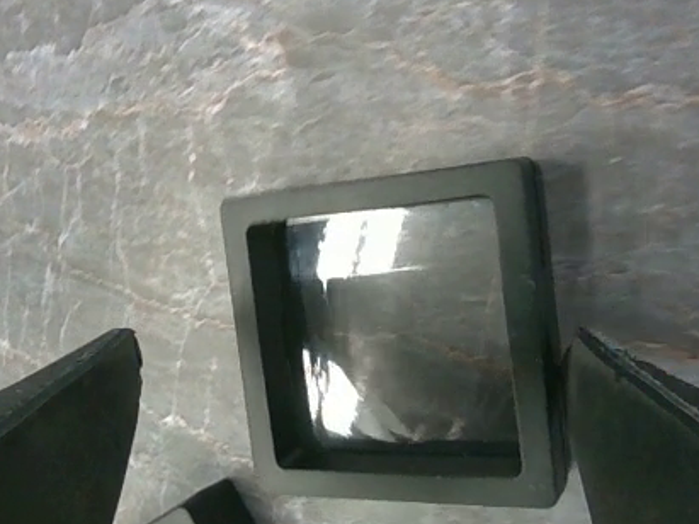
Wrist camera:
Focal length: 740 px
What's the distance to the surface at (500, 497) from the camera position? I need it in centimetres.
15.0 centimeters.
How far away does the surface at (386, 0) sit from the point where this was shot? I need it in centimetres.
16.7 centimeters.
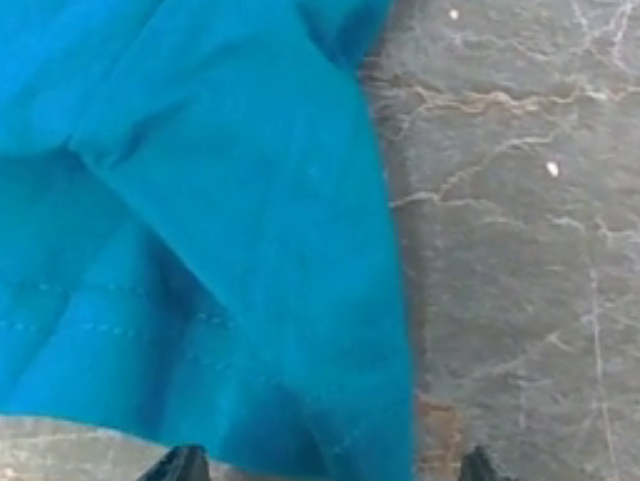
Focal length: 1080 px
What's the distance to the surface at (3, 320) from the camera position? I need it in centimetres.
15.9 centimeters.
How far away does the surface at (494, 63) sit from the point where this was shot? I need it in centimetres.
17.4 centimeters.
